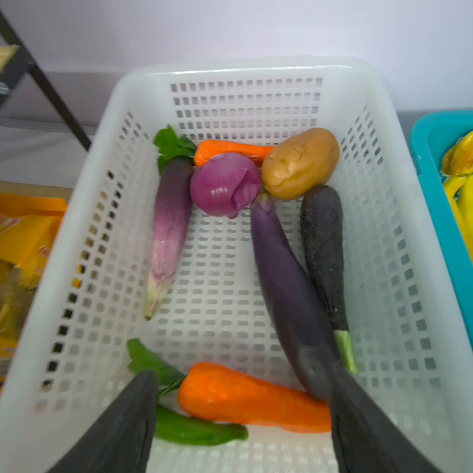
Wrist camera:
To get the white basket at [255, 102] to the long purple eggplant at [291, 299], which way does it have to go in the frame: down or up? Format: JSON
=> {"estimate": "down"}
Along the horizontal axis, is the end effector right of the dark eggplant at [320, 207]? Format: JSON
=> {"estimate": false}
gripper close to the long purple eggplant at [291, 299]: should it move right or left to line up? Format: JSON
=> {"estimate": "right"}
